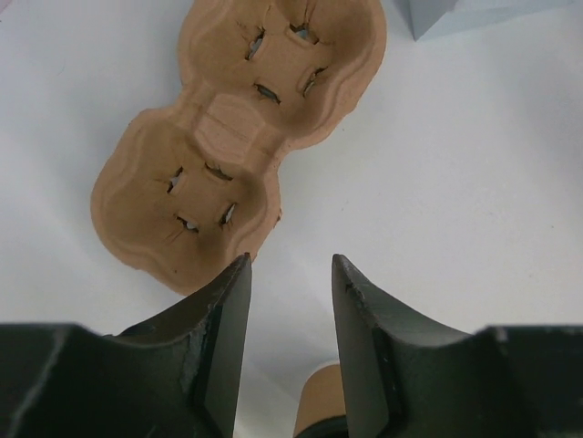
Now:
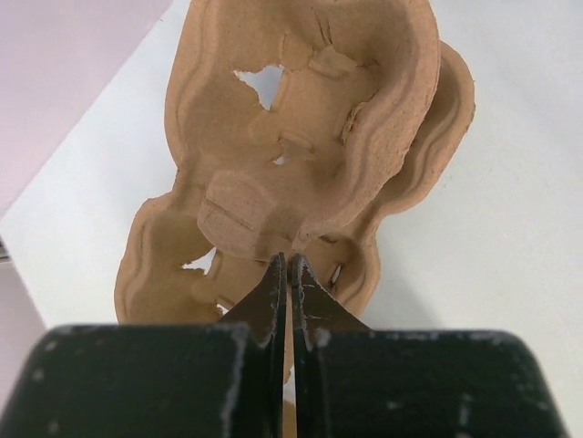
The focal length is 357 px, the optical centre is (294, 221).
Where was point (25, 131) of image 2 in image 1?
out of view
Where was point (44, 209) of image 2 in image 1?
out of view
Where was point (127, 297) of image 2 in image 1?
moved
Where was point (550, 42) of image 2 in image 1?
[417, 85]
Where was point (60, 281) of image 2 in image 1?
out of view
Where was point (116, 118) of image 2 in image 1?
out of view
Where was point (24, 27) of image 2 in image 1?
out of view
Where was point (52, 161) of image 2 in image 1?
out of view
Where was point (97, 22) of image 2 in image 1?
out of view
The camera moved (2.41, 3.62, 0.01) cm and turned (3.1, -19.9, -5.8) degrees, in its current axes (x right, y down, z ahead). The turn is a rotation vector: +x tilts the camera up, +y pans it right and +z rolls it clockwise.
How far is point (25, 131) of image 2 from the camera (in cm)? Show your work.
In image 1: out of view, so can't triangulate
Estimated depth ≈ 36.1 cm
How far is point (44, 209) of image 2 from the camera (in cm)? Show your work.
In image 1: out of view, so can't triangulate
Estimated depth ≈ 39.4 cm
